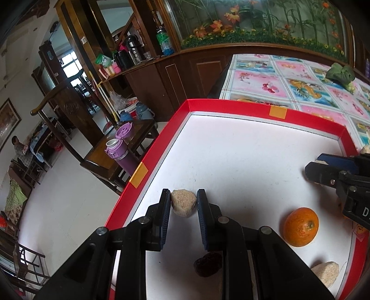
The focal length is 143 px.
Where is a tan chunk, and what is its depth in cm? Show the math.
Location: (183, 203)
Edges: (183, 189), (185, 218)
Span in the image = √((185 - 183)² + (218 - 189)²) = 29 px
Real span ≈ 2.6 cm
Depth = focal length × real span / span in the image = 143 × 2.6 / 29 = 12.8 cm
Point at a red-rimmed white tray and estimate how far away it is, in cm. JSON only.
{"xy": [231, 108], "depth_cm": 18.7}
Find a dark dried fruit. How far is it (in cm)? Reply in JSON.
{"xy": [208, 264], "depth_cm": 7.9}
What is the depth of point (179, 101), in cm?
145.4
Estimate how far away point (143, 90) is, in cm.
138.0
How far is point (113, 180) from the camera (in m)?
0.62
